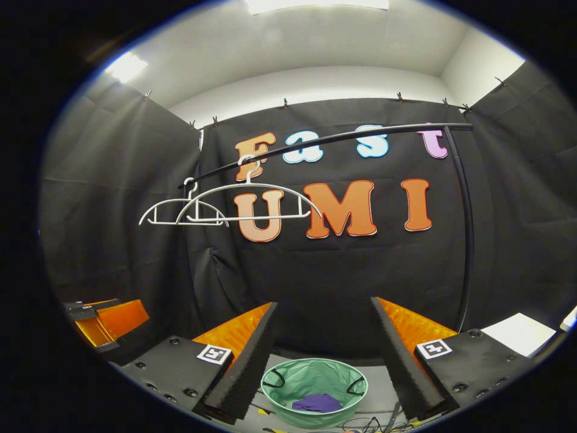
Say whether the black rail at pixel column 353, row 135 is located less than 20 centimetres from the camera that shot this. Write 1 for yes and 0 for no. 0
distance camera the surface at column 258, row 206 113.5 centimetres
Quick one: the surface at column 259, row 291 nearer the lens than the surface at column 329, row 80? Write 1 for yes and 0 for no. 1
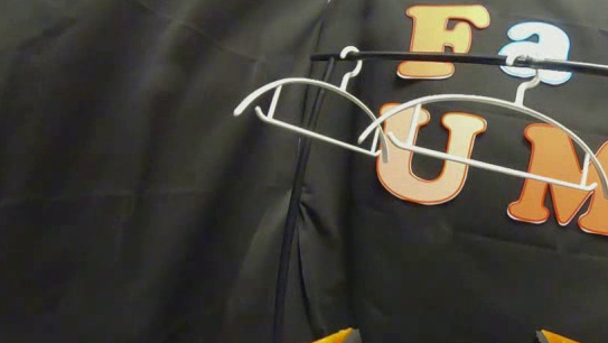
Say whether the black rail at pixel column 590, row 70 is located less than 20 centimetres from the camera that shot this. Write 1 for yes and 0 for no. 0
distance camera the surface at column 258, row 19 91.7 centimetres
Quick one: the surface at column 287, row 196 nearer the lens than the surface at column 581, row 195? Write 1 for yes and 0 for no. 0
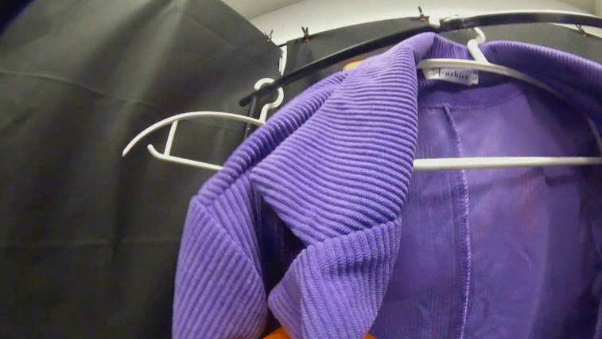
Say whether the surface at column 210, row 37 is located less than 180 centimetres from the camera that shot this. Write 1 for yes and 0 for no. 1
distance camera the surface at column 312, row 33 110.3 centimetres
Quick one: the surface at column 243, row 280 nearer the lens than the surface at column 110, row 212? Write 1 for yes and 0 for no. 1
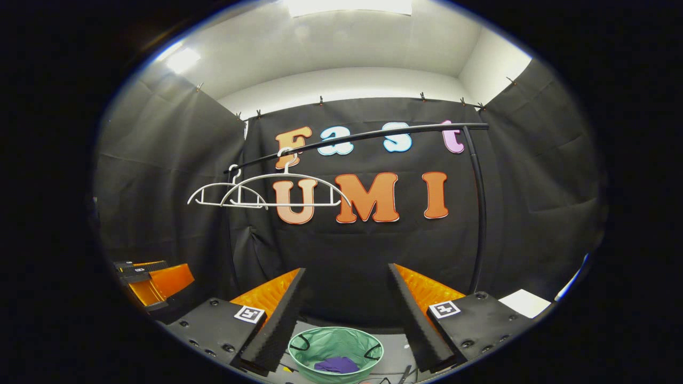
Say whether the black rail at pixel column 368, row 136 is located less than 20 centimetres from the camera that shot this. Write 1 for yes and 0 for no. 0
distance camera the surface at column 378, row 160 101.5 centimetres
